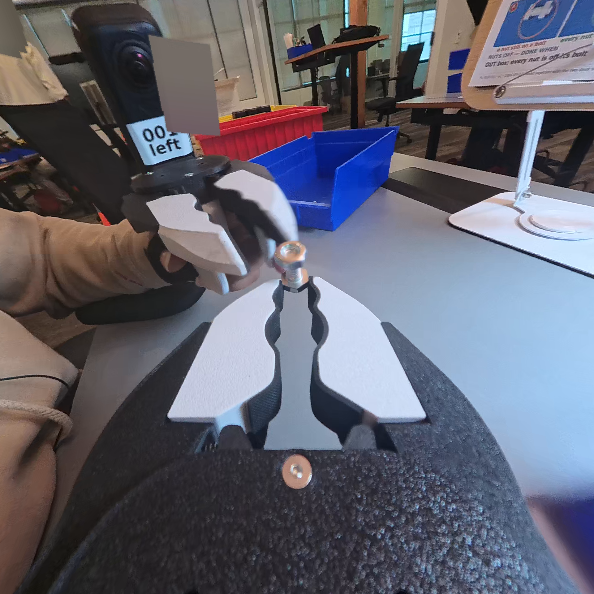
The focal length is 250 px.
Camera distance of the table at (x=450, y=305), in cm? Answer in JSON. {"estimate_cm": 26.7}
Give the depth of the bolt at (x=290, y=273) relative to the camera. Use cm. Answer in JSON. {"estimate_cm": 12.5}
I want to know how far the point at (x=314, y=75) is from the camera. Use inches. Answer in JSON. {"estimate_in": 131.2}
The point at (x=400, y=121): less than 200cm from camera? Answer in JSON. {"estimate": false}
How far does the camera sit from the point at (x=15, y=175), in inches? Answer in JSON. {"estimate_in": 128.4}
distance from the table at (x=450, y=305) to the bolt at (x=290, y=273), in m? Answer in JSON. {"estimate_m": 0.220}
